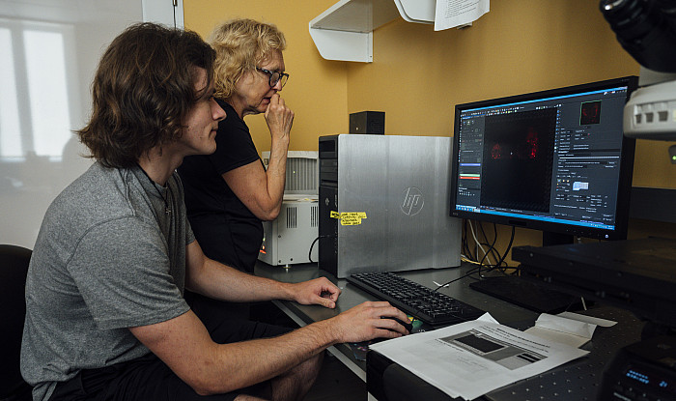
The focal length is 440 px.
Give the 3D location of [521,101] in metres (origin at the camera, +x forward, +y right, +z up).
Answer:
(1.14, 0.48, 0.26)

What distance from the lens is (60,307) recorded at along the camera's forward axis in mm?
854

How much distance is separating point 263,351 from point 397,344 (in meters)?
0.29

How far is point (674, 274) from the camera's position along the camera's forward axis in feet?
1.65

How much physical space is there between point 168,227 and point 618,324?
38.6 inches

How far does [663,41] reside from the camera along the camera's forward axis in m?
0.45

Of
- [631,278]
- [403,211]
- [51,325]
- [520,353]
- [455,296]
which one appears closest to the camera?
[631,278]

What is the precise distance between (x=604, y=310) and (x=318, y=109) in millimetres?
1688

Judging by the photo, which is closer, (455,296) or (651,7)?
(651,7)

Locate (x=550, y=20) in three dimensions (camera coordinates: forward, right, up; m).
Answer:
(1.24, 0.61, 0.51)

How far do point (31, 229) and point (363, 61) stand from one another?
65.5 inches

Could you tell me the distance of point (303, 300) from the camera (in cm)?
111

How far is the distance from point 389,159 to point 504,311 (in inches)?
21.4

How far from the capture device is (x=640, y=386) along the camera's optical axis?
0.48 m

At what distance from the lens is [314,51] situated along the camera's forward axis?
7.47 feet

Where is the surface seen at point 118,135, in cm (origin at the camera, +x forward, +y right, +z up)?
(87, -44, 13)

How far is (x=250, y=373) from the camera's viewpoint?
0.86 metres

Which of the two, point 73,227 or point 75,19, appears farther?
point 75,19

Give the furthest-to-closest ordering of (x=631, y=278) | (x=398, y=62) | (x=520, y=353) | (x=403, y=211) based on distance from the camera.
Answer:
(x=398, y=62) > (x=403, y=211) > (x=520, y=353) > (x=631, y=278)

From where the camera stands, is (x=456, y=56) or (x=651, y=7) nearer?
(x=651, y=7)

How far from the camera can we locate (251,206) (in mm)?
1285

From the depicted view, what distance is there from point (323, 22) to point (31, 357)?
1709mm

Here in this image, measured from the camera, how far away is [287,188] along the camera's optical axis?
1.72 m
